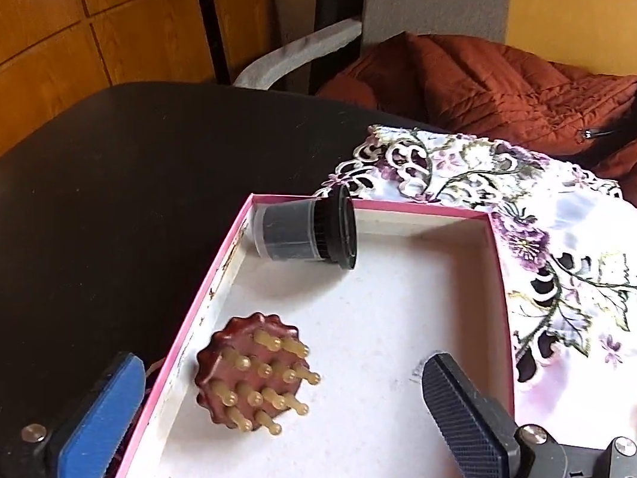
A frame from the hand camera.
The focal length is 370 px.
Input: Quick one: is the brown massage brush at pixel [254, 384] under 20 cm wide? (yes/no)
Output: yes
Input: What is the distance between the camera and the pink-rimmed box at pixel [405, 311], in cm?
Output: roughly 23.0 cm
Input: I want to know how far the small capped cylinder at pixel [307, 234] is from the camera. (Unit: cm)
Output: roughly 24.1 cm
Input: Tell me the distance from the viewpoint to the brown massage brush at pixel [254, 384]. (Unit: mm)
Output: roughly 171 mm
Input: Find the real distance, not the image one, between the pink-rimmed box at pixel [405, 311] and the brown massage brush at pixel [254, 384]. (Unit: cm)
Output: roughly 11.4 cm
